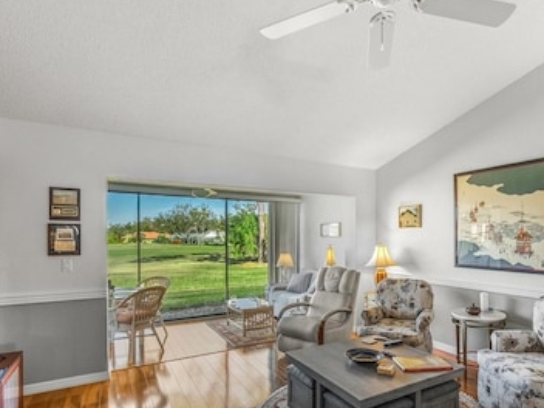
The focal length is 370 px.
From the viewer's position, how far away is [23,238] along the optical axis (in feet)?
11.2

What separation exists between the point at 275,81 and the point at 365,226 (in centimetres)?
265

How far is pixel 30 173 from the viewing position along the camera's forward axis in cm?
349

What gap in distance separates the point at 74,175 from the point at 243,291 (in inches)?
150

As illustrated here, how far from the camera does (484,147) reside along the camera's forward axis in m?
3.59

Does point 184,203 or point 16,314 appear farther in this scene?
point 184,203

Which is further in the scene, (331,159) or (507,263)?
(331,159)

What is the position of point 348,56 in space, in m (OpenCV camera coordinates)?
(0.64, -1.14, 2.96)

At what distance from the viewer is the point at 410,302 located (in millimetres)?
3576

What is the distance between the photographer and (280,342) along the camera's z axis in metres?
3.85

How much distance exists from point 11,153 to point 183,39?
1820 millimetres

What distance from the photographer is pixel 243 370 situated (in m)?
3.58

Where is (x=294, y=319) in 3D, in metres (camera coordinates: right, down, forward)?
(0.28, 1.27, 3.86)

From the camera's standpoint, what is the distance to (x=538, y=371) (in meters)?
2.06

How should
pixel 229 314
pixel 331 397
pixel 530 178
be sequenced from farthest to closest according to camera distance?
pixel 229 314 → pixel 530 178 → pixel 331 397

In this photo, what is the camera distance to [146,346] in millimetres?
4663

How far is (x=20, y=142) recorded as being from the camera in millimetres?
3491

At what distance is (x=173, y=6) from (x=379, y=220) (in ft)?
11.8

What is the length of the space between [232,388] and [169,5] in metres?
2.88

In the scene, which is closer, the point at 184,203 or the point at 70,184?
the point at 70,184

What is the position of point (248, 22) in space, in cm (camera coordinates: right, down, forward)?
(-11, -116, 259)

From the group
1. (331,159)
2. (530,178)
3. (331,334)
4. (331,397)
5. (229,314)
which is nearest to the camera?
(331,397)

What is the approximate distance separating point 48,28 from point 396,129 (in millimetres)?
3136
